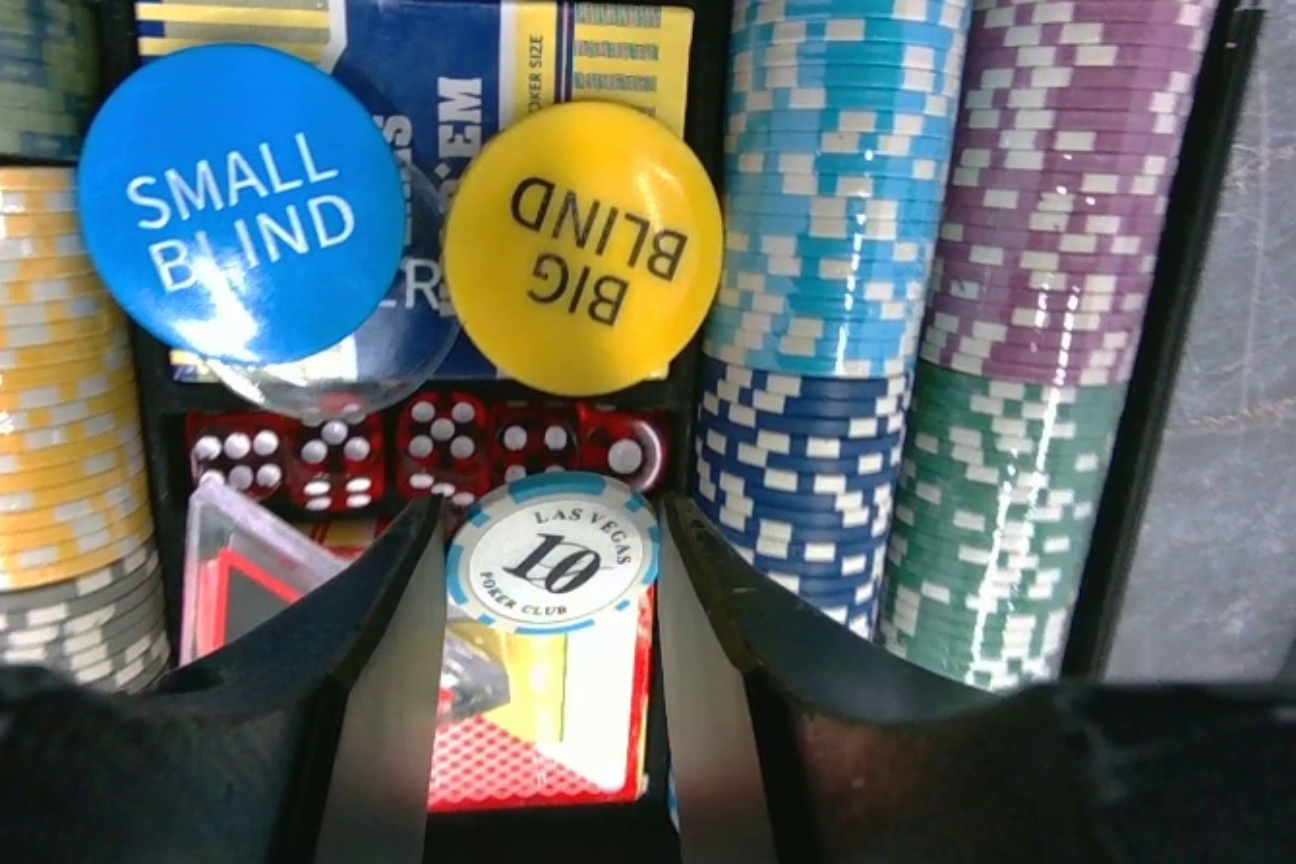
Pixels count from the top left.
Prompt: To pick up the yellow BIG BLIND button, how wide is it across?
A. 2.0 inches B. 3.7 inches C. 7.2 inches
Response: A

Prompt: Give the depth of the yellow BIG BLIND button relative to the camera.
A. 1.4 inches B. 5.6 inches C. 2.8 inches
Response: B

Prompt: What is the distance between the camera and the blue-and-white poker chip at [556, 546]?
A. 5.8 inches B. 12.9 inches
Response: A

